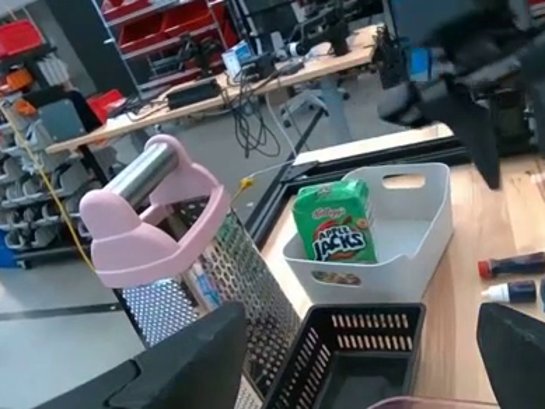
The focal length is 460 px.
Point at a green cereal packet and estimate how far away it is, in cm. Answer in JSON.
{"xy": [331, 208], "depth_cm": 45.5}
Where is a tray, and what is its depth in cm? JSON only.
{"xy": [350, 367], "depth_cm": 42.8}
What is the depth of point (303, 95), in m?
3.661
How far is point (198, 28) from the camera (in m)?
4.470
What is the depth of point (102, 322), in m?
2.292
